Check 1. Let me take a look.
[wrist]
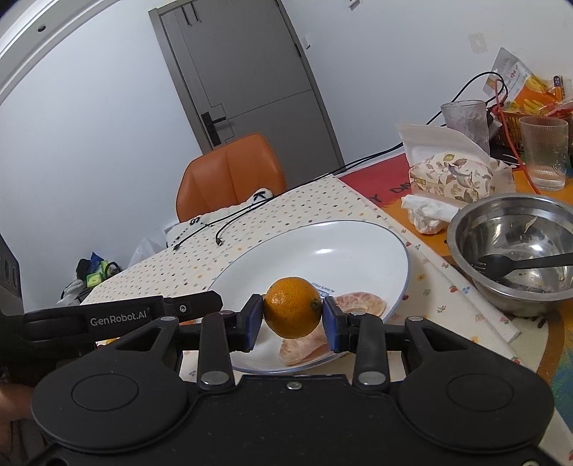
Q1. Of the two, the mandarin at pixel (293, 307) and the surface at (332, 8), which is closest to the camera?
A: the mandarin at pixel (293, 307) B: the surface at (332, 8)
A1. A

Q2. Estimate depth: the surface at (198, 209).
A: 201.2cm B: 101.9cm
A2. B

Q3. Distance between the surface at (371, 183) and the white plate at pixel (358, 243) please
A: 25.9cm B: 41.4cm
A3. A

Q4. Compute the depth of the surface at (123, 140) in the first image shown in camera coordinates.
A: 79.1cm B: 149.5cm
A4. B

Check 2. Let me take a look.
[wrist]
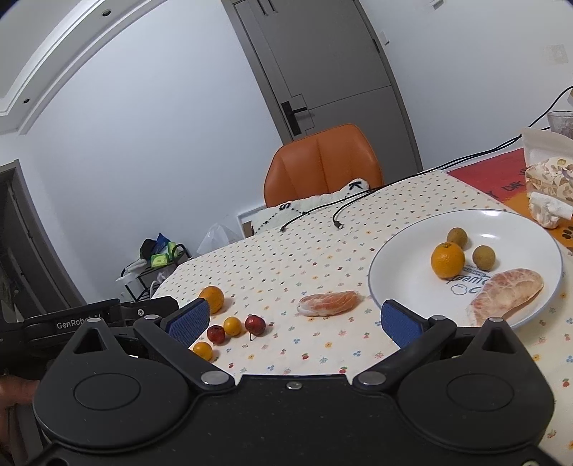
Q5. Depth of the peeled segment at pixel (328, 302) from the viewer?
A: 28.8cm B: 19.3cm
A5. A

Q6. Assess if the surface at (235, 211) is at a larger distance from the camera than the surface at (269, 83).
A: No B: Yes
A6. B

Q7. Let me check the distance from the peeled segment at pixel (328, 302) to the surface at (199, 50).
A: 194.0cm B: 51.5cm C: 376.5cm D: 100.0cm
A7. A

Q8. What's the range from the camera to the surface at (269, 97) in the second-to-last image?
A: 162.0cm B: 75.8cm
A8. A

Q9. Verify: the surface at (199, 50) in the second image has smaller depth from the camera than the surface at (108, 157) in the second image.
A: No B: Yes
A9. B

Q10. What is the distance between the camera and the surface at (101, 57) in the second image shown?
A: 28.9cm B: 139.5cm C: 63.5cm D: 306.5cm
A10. B

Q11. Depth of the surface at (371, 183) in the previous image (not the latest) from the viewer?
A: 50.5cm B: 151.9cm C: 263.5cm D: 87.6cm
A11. A

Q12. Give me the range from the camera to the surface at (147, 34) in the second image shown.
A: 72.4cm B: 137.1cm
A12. B

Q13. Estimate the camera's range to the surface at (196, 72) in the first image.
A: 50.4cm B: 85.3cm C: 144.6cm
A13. C

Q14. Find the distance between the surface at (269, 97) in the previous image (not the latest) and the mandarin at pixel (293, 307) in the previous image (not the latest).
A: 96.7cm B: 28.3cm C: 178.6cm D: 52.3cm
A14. C

